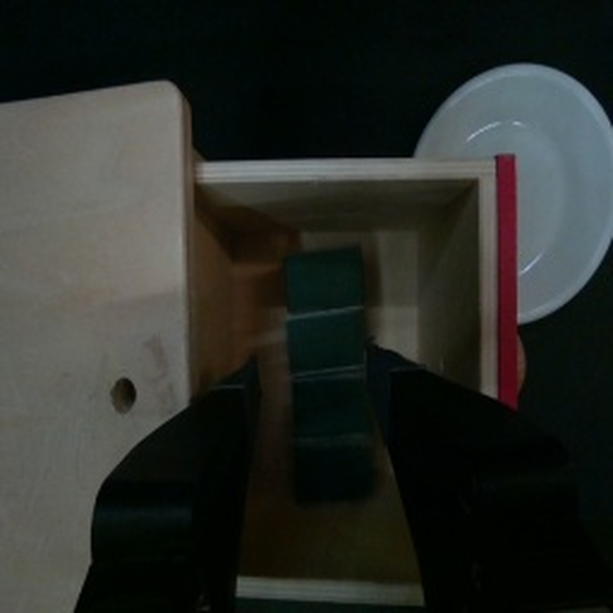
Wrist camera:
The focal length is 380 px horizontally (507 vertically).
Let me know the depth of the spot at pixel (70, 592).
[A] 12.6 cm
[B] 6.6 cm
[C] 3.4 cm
A

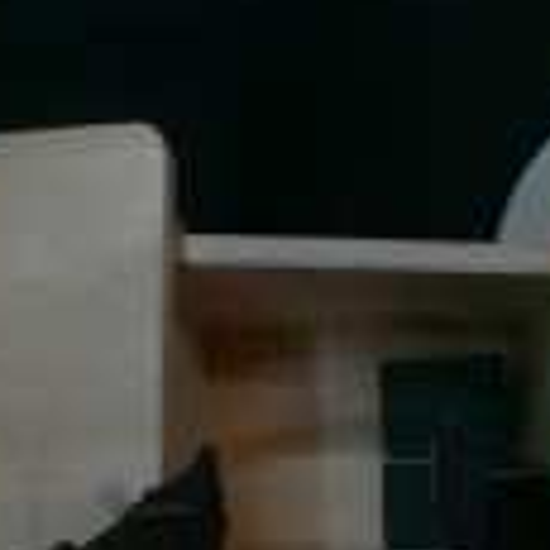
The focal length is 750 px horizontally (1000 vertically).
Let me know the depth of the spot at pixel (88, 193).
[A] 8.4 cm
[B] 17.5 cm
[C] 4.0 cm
B

